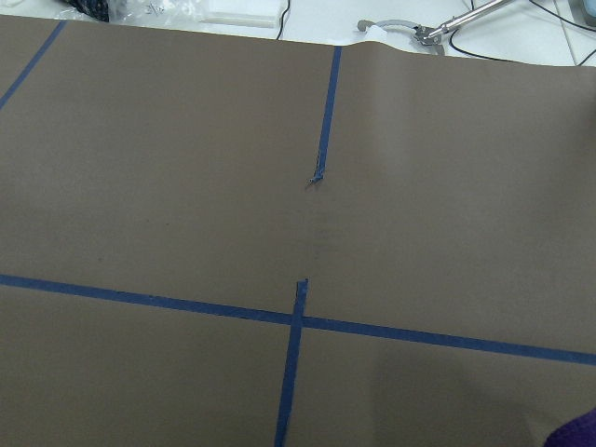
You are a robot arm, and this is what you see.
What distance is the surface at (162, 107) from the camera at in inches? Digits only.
20.9
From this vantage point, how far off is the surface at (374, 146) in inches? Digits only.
19.6
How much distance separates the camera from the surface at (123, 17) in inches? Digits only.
30.8
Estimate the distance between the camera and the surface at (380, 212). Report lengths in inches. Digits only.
17.7
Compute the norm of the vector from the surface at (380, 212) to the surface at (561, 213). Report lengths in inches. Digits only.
7.4
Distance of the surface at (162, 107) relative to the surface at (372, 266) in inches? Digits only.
12.7
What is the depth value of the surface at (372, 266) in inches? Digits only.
16.3
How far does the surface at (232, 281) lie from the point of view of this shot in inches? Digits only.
16.0
